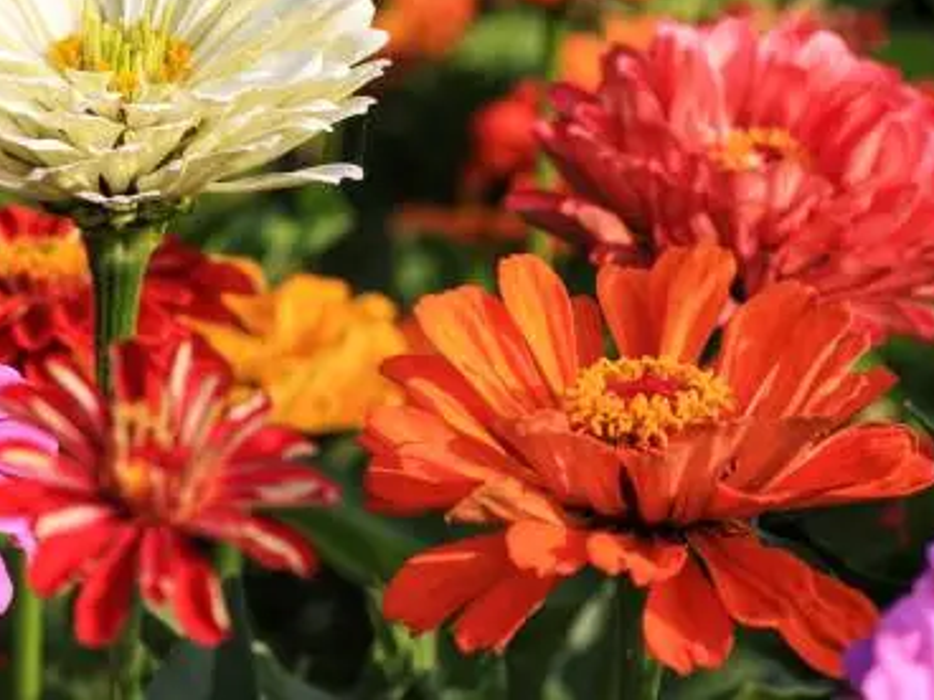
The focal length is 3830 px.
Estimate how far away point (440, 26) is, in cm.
110.7
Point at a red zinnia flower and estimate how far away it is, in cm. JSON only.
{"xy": [633, 455], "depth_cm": 54.4}
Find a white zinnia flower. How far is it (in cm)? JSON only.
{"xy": [115, 49], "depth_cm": 60.3}
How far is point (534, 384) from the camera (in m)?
0.584
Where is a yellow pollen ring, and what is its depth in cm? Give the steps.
Pixel: (645, 401)
Edges: (564, 404), (732, 396)
Apparent size = sqrt((732 - 564)^2 + (404 - 396)^2) = 168 px
Real size: about 2.5 cm
Depth = focal length * real size / apparent size = 3830 * 2.5 / 168 = 57.0 cm
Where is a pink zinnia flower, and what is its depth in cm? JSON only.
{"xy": [770, 171], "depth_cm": 63.5}
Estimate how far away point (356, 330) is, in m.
0.716
